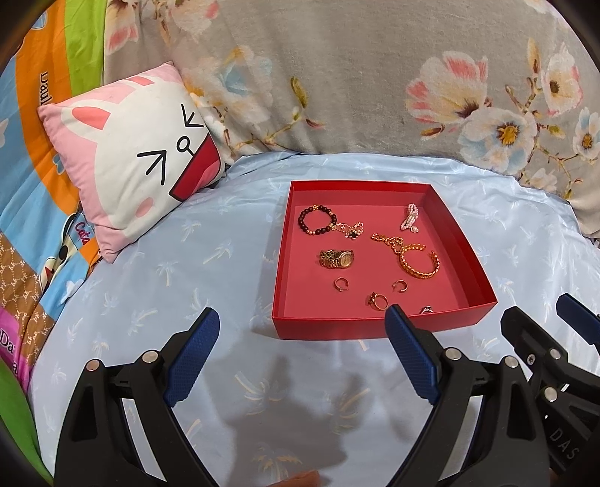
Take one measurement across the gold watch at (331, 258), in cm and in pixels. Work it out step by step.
Physical size: about 4.3 cm
Endpoints: (319, 258), (353, 259)
Apparent size = sqrt((353 - 319)^2 + (259 - 258)^2) = 34 px
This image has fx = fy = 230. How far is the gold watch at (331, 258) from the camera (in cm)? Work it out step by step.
Depth = focal length * physical size / apparent size = 230 * 4.3 / 34 = 29.1 cm
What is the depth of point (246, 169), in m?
0.527
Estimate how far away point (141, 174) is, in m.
0.321
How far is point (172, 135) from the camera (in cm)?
36.0
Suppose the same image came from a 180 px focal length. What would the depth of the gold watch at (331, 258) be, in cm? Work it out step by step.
Depth = focal length * physical size / apparent size = 180 * 4.3 / 34 = 22.8 cm
